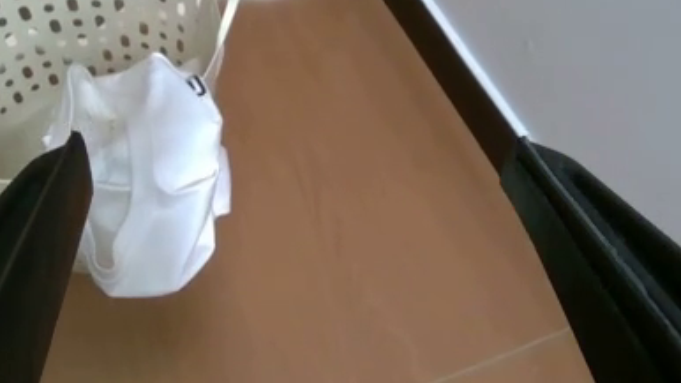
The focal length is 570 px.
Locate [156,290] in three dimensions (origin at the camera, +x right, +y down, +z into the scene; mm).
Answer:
(-180, 97, 546)

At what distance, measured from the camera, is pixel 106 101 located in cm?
57.9

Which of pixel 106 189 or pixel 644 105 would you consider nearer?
pixel 106 189

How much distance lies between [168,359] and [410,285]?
36.2 cm

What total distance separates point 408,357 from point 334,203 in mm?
254

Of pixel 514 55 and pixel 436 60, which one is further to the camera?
pixel 436 60

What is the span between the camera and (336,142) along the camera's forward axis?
0.980 m

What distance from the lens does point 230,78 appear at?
1.010 m

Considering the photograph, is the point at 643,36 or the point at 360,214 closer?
the point at 643,36

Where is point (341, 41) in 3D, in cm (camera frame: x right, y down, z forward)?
(-0.1, -28.2, 109.6)

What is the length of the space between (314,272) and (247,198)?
0.159 meters

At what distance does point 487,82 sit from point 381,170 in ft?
0.722

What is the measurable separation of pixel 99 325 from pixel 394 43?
72.4 centimetres

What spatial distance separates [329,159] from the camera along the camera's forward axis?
0.959 metres

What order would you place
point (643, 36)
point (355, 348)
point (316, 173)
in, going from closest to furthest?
1. point (643, 36)
2. point (355, 348)
3. point (316, 173)

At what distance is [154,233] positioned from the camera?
534mm

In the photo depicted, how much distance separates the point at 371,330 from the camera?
2.714 ft

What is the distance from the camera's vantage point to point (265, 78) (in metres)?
1.025

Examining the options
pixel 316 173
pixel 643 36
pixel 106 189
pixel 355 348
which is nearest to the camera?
pixel 106 189

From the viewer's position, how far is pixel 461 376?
815 mm

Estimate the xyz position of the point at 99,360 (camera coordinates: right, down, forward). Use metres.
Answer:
(-0.324, 0.229, 0.744)

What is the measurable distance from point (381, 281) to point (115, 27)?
1.784 feet

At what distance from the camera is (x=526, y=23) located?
2.820 feet
